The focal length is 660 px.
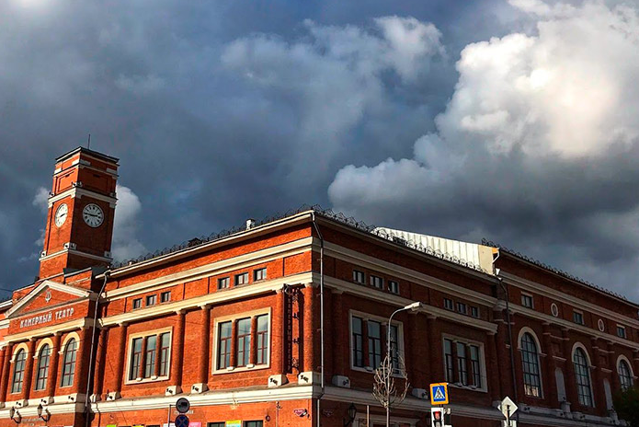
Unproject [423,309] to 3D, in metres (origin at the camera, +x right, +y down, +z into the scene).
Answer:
(6.10, 5.71, 39.07)

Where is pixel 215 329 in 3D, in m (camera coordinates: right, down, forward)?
(-5.92, 6.64, 36.74)

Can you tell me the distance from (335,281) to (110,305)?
18.2 meters

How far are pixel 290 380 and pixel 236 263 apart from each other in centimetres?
767

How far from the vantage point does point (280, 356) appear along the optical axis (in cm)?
3273

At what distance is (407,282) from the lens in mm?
38859

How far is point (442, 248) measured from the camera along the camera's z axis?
48360 mm

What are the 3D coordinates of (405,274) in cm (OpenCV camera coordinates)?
(500, 360, 3856)

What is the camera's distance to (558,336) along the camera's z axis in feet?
164

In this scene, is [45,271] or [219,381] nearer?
[219,381]

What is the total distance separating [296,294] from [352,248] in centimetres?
452

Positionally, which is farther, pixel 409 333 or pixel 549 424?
pixel 549 424

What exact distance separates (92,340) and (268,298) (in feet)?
52.5

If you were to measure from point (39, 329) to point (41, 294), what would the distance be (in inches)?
117

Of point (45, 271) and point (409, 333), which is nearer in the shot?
point (409, 333)

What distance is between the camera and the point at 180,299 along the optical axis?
128 ft

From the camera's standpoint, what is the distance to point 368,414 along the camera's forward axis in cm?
3235

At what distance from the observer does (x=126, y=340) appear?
137ft

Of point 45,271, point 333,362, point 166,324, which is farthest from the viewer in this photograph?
point 45,271

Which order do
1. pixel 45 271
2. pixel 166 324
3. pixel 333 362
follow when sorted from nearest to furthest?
pixel 333 362 → pixel 166 324 → pixel 45 271

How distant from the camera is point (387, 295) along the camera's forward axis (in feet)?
121

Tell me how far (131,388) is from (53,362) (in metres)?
8.72

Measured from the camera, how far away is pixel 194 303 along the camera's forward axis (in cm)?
3786
